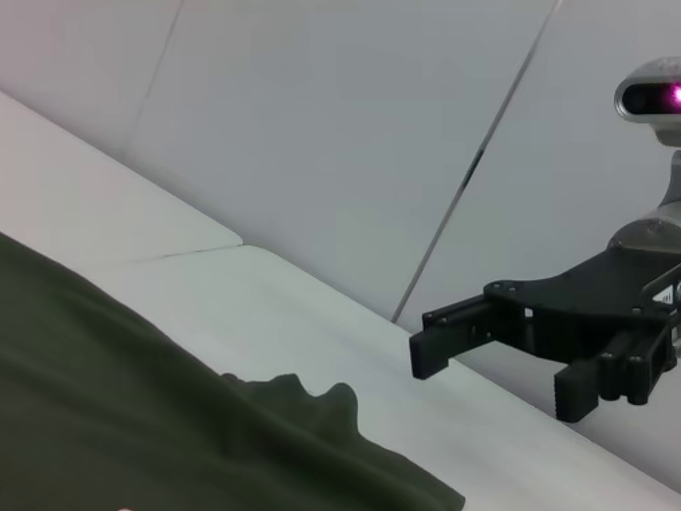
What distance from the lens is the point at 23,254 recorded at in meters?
0.60

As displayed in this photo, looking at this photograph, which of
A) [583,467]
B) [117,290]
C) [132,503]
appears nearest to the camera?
[132,503]

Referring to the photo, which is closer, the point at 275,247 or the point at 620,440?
the point at 620,440

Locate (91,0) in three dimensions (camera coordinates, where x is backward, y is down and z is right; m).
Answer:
(-0.968, -0.301, -0.294)

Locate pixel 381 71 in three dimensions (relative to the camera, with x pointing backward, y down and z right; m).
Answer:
(-0.855, -0.192, 0.043)

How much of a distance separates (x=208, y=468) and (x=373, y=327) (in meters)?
0.40

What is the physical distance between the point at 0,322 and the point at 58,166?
379 millimetres

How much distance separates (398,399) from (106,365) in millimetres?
264

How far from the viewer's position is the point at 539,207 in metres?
0.81

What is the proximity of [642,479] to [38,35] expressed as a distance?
0.83 m

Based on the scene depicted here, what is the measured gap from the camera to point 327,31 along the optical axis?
0.87 m

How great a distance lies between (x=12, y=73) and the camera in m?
1.01

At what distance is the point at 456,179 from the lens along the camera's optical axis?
0.84 m

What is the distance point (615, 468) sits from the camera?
75.3 centimetres

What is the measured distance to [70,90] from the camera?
0.99 meters

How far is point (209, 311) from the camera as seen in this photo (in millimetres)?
673

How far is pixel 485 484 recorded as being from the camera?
601mm

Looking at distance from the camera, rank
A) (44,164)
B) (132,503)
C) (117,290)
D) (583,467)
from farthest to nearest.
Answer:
(44,164), (583,467), (117,290), (132,503)

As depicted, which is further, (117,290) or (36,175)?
(36,175)

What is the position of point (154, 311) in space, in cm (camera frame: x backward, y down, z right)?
(-62.6, 4.3, -14.3)

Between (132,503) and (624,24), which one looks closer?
(132,503)

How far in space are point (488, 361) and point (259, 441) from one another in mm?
414

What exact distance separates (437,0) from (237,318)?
1.274 feet
